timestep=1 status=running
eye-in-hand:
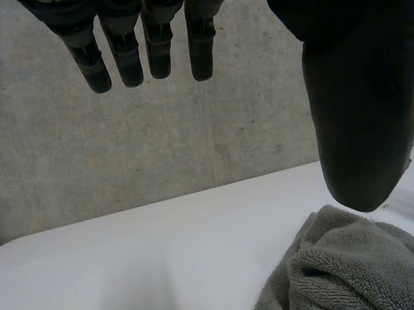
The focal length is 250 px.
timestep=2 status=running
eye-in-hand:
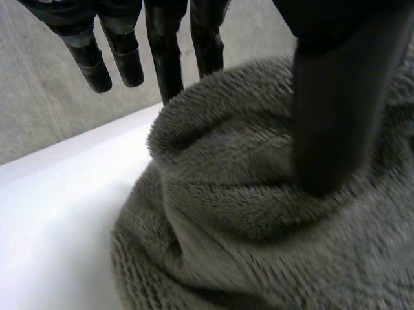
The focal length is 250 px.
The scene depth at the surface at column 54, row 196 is 11.0 inches.
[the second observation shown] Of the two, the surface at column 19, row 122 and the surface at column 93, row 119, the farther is the surface at column 93, row 119.
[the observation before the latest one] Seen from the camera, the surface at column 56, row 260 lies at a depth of 18.2 inches.
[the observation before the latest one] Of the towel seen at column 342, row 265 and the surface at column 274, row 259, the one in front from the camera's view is the towel seen at column 342, row 265.
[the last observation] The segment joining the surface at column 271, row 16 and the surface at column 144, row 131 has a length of 33.6 inches.
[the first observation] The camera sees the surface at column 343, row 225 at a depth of 12.9 inches.
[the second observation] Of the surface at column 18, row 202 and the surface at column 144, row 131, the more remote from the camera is the surface at column 144, row 131.
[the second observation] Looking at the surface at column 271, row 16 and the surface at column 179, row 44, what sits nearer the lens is the surface at column 179, row 44.
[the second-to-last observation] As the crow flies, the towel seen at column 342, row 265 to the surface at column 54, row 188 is 25.1 inches.
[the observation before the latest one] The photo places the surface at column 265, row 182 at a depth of 28.2 inches.
